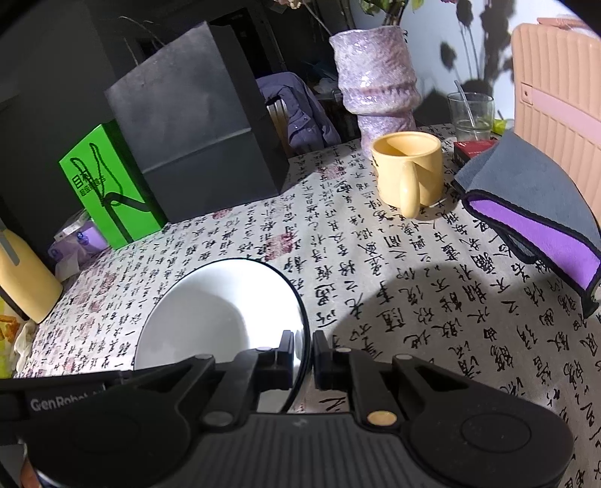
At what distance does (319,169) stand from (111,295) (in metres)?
0.463

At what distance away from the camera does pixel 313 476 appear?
0.041 metres

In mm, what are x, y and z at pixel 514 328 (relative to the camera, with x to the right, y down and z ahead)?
(188, 50, 190)

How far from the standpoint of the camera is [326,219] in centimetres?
38.1

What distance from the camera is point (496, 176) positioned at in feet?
0.807

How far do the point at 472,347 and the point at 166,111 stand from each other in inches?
21.17

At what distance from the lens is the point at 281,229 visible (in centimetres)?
40.1

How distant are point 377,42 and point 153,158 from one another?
440 mm

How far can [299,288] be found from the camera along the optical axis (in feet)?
1.007

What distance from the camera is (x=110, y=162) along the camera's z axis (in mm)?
440

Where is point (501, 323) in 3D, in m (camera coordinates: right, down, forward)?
(0.178, 0.046, 0.200)

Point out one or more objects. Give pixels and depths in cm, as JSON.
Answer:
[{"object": "black box", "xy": [195, 124], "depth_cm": 39.5}, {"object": "green carton", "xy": [109, 187], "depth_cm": 47.8}]

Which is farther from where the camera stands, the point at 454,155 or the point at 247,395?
the point at 454,155

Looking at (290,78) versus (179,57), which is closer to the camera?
(179,57)

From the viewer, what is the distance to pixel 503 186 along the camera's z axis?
0.235 metres

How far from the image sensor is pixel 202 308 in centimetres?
16.9

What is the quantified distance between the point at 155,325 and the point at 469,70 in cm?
88.3
